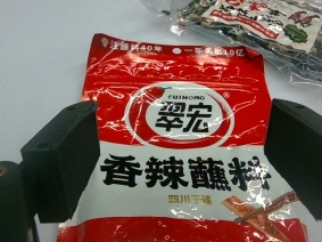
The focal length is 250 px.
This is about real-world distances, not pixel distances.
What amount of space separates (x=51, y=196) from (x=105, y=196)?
0.070 metres

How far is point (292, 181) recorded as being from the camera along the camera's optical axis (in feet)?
0.294

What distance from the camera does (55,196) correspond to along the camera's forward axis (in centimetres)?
7.5

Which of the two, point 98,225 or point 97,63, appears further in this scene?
point 97,63

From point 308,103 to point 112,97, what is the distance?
0.569ft

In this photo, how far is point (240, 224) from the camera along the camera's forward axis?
13.7 cm

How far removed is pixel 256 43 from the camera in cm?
24.4

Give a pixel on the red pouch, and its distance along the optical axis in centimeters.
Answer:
(182, 161), 16.8 centimeters

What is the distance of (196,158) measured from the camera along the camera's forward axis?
0.561 feet

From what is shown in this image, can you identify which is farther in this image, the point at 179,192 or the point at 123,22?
the point at 123,22

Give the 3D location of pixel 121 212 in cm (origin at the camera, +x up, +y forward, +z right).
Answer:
(-5.0, 13.4, -2.2)

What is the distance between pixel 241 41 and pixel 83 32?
0.544 ft

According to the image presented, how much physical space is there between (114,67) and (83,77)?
0.107 feet

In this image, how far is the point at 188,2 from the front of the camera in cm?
29.1

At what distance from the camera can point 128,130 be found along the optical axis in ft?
0.600

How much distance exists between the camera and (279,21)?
10.67 inches

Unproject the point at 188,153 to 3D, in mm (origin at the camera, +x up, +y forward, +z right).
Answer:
(-23, 173, 19)

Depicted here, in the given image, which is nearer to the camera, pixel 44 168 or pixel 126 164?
pixel 44 168
